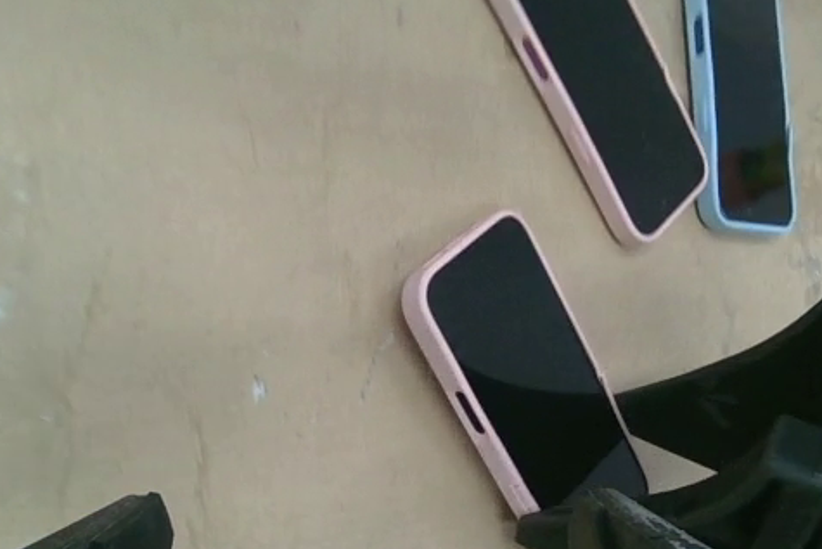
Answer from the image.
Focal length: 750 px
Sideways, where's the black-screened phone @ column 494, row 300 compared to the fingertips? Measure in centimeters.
right 4.0

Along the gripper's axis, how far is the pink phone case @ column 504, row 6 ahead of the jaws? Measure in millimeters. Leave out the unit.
238

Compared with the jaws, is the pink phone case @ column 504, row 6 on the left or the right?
right

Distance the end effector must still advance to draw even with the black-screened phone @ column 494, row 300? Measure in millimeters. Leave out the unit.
134

